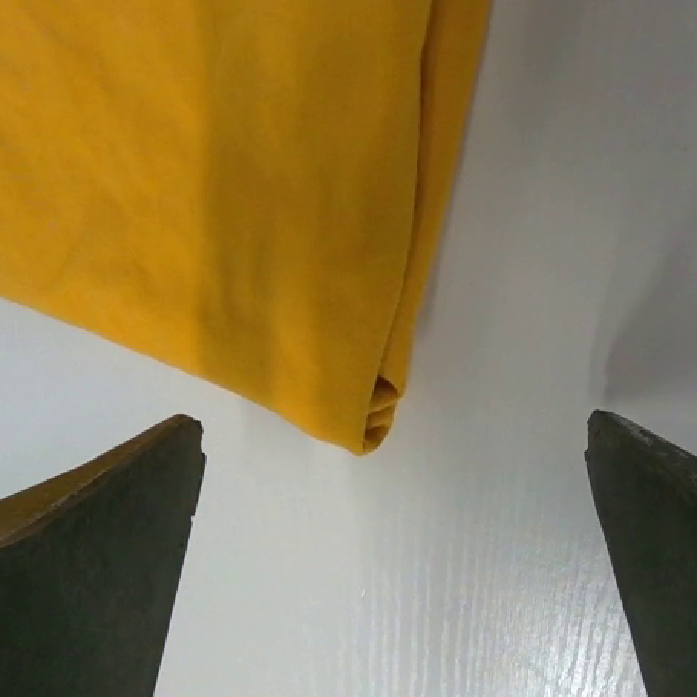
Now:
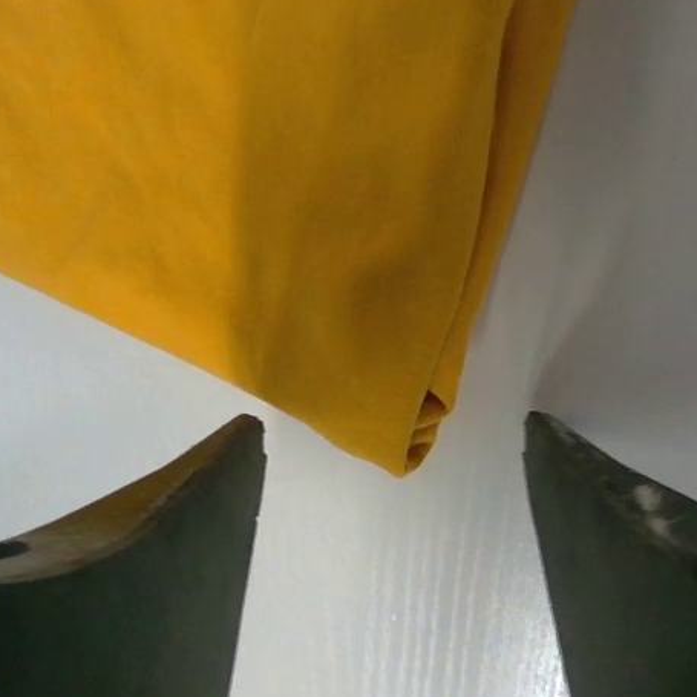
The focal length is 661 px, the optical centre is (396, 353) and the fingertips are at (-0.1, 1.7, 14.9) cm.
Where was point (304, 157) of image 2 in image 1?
[263, 176]
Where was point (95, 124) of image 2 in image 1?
[86, 158]
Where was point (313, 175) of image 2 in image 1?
[275, 193]
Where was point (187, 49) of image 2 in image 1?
[162, 89]
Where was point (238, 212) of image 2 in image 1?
[214, 229]
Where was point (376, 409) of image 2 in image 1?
[335, 395]
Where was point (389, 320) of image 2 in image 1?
[341, 314]
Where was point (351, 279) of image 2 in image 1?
[307, 280]
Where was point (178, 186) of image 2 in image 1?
[157, 206]
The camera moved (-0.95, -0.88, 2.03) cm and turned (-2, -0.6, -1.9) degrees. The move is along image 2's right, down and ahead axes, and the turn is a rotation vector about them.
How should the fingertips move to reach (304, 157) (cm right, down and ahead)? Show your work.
Match in image 1: (263, 176)
Lens distortion: small
With the camera's turn undone = (263, 176) rotated by (2, 0.6, 1.9) degrees = (275, 147)
Disparity in x = 275 - 304 = -29 px
Pixels from centre = 275 - 396 = -121 px
Depth = (focal length * move right - pixels from centre * move ahead) / disparity = (661 * (-0.95) - (-121) * 2.03) / (-29) = (-627.95 - (-245.63)) / (-29) = -382.32 / (-29) = 13.2 cm
Right of the camera = (x - centre x) * depth / focal length = (304 - 396) * 13.2 / 661 = -1.8 cm
Down from the camera = (y - centre y) * depth / focal length = (157 - 353) * 13.2 / 661 = -3.9 cm
Offset = (right, down, depth) - fingertips = (-1.8, -3.9, 13.2) - (-0.1, 1.7, 14.9) = (-1.7, -5.6, -1.7) cm
Is that point where the fingertips would close? no
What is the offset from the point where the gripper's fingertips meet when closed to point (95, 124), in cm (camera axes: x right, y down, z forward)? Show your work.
Match in image 1: (86, 158)
Lens distortion: small
With the camera's turn undone = (86, 158) rotated by (2, 0.6, 1.9) degrees = (98, 123)
Disparity in x = 98 - 95 = 3 px, too small to triangulate
Depth by eye ~ 16.6 cm
Right of the camera = (x - centre x) * depth / focal length = (95 - 396) * 16.6 / 661 = -7.6 cm
Down from the camera = (y - centre y) * depth / focal length = (124 - 353) * 16.6 / 661 = -5.8 cm
Offset = (right, down, depth) - fingertips = (-7.6, -5.8, 16.6) - (-0.1, 1.7, 14.9) = (-7.5, -7.5, 1.7) cm
Is that point where the fingertips would close? no
